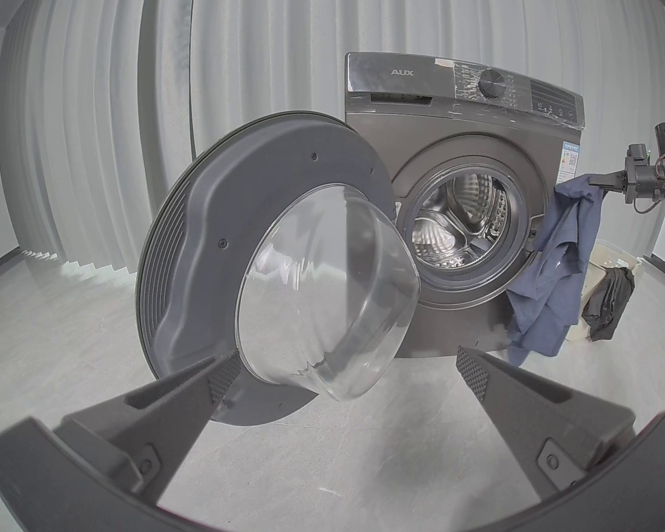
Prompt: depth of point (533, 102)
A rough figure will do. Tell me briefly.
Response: The camera is 0.31 metres from point (533, 102).

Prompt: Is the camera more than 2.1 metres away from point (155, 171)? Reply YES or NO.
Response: NO

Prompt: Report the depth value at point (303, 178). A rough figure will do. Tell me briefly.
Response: I'd estimate 0.23 metres.

